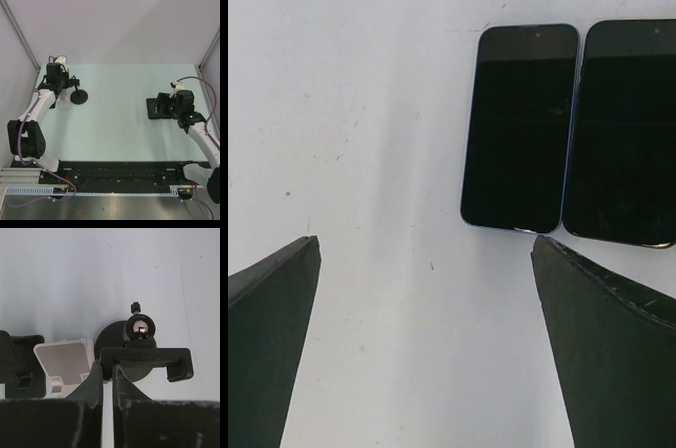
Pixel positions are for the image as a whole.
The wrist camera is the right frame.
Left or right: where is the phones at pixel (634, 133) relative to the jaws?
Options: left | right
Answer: right
